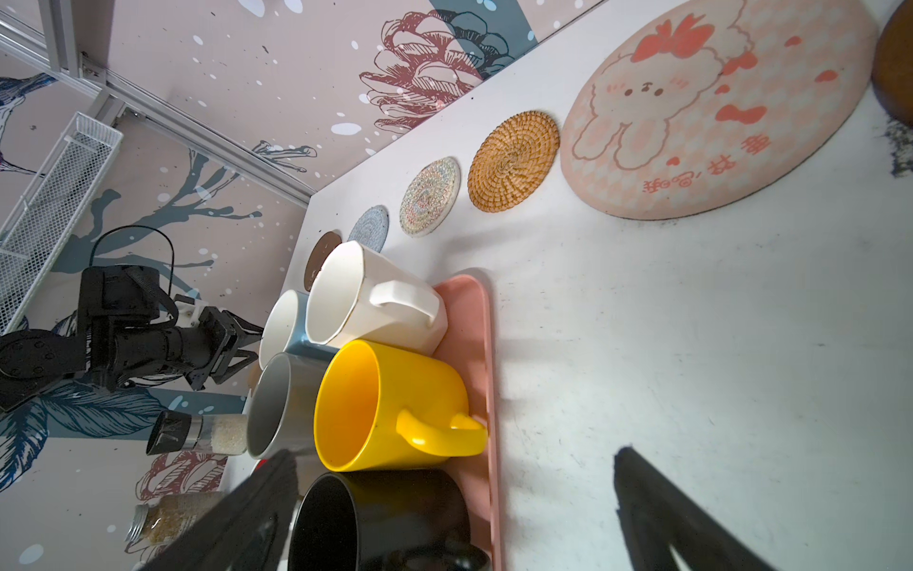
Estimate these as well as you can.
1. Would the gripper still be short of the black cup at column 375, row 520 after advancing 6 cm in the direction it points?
No
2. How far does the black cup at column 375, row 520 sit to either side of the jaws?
Left 4.5 cm
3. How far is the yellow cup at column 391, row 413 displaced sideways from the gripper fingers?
Left 3.8 cm
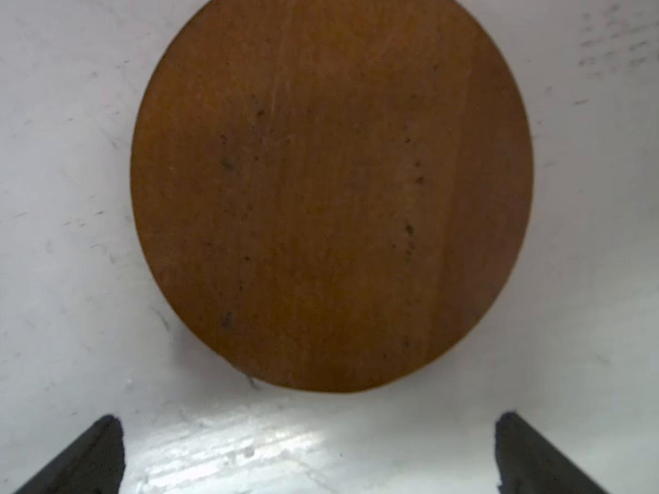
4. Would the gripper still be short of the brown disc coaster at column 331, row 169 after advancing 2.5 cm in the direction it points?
Yes
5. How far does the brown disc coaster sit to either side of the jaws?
Right 0.7 cm
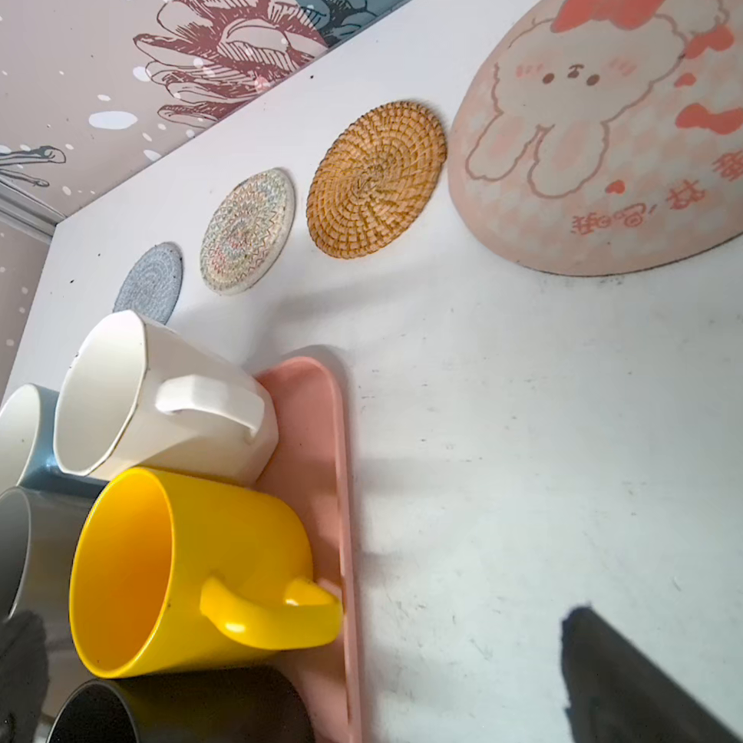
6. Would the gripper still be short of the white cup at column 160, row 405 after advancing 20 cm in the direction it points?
No
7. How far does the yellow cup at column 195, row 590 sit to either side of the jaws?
Left 4.2 cm
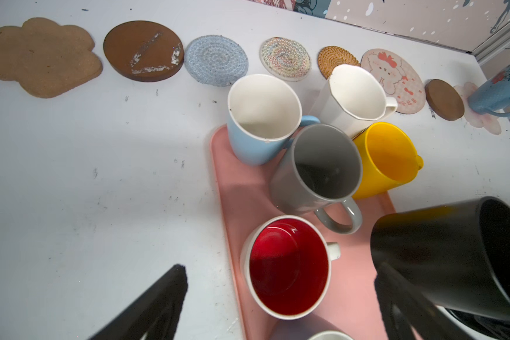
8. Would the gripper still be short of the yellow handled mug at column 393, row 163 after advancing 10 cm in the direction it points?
Yes
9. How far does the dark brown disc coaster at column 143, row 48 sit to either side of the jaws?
Left 21.0 cm
